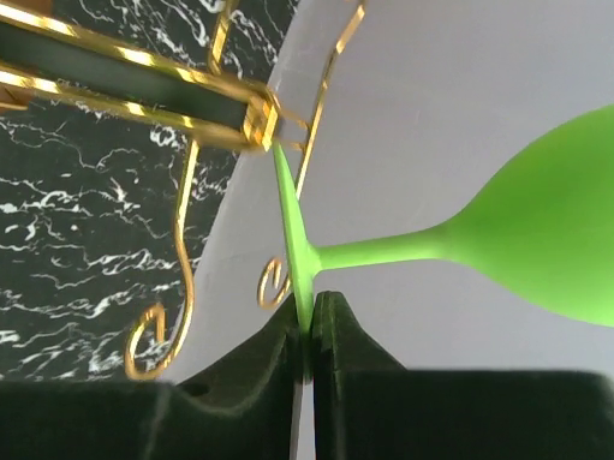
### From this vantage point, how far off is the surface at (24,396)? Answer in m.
0.03 m.

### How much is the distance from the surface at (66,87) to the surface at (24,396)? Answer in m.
0.11 m.

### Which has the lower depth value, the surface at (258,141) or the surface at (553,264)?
The surface at (553,264).

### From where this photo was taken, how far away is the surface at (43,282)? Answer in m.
0.49 m.

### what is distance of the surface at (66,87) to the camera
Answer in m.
0.13 m.

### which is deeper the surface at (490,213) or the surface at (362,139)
The surface at (362,139).

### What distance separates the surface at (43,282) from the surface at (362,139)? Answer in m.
0.46 m.

